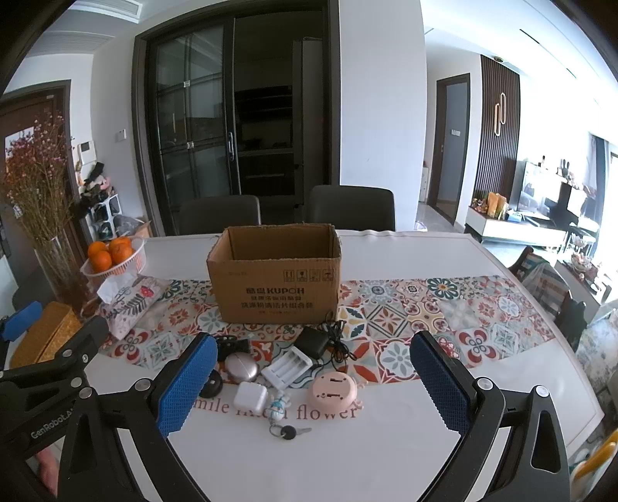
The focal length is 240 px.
In this photo, of the charm and the silver oval case, the one closer to the camera is the charm.
The camera is separated from the open cardboard box by 39.6 centimetres.
The width across the open cardboard box works out to 22.6 centimetres.
Depth-wise, of the white charger cube and the white battery holder, the nearer is the white charger cube.
Between the white table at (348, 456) and the patterned table runner, the object deeper in the scene is the patterned table runner.
